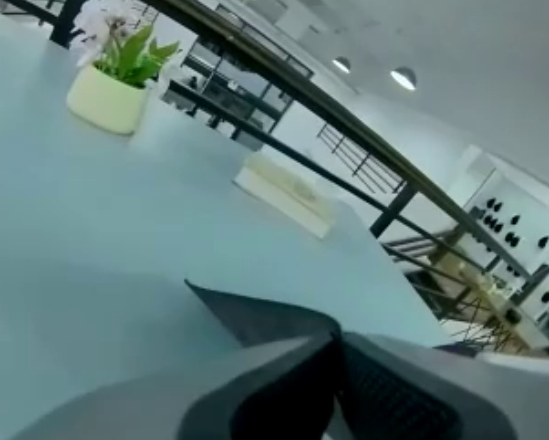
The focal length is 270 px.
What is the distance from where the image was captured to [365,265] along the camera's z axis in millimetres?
600

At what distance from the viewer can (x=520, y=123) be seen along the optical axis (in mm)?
2949

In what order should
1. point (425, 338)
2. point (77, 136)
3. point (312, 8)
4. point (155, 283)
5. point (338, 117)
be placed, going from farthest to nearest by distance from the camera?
point (312, 8), point (338, 117), point (425, 338), point (77, 136), point (155, 283)

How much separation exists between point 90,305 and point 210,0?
320.72 inches

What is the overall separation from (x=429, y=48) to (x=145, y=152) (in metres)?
5.768

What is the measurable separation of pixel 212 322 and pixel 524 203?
6.455 meters

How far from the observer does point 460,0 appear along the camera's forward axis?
100.29 inches

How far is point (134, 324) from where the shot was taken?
0.705 ft

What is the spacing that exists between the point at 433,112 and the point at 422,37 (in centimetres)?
146.7

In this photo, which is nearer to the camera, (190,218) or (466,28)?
(190,218)

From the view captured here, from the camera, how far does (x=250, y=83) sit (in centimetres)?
713.1

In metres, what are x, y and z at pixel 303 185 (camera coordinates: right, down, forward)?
(0.068, -0.082, 0.651)

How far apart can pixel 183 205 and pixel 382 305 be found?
38.9cm

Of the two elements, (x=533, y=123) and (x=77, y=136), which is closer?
(x=77, y=136)

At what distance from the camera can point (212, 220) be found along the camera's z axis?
40.3 cm

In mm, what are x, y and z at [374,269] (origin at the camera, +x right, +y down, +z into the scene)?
(232, 120, 616)

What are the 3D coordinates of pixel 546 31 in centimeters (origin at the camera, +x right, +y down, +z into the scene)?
(315.2, -225.7, 184.8)

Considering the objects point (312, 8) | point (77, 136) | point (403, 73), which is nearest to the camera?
point (77, 136)

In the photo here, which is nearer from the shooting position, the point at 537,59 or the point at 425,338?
the point at 425,338

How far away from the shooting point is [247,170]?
1.757 ft

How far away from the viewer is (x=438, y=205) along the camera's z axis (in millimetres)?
1258

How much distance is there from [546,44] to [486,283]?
3403mm

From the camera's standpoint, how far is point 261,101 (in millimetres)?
7296
